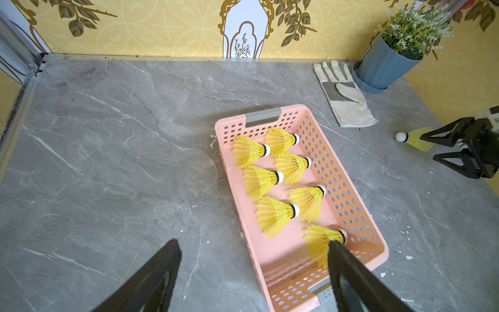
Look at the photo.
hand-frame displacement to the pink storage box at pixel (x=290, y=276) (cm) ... right by 7, down by 23, forward by 12
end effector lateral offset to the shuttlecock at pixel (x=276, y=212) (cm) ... right by 4
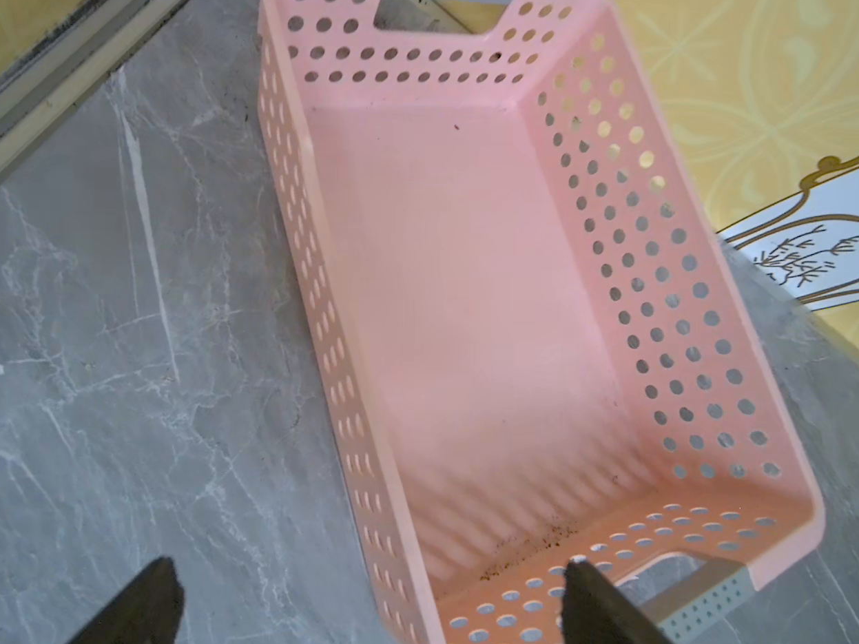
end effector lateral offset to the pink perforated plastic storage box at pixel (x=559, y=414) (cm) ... right by 12
